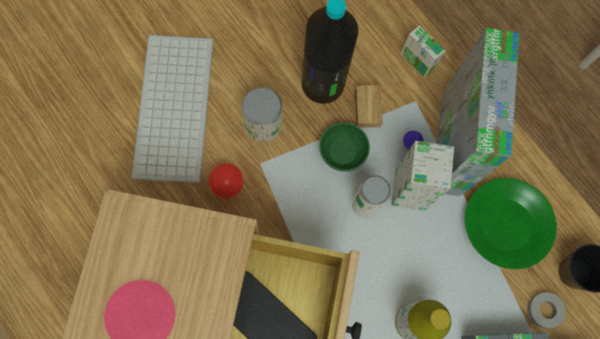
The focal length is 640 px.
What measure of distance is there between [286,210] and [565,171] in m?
1.253

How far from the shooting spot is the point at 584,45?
7.258 feet

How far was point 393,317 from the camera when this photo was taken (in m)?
1.174

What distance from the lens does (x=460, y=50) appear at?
2.192 metres

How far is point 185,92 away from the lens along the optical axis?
4.132 ft

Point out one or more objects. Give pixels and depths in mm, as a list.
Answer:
- keyboard (173, 109): 1250 mm
- can (371, 196): 1093 mm
- block (368, 106): 1247 mm

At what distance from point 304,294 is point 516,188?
1.611 ft

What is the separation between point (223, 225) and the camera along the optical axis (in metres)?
0.885

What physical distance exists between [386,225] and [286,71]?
371 millimetres

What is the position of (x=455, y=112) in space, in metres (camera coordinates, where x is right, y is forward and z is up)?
(0.279, 1.144, 0.102)

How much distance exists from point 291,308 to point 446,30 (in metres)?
1.489

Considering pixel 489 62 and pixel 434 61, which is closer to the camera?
pixel 489 62

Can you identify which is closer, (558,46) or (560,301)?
(560,301)

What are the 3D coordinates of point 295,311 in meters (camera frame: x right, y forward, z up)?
(-0.007, 1.008, -0.224)

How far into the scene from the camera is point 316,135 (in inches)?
49.64

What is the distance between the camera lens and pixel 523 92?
2159 mm

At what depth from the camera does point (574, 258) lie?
3.970ft

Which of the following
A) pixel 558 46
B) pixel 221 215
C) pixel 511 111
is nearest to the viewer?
pixel 221 215
